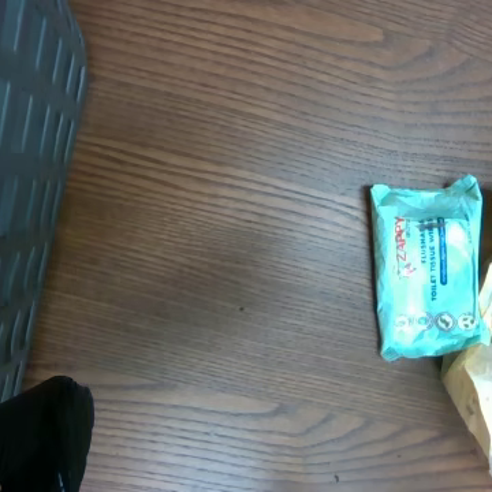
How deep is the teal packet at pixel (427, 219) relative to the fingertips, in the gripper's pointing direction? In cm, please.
I'd say 21 centimetres.

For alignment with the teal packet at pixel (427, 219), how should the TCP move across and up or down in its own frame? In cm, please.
Go 9 centimetres right and 4 centimetres down.

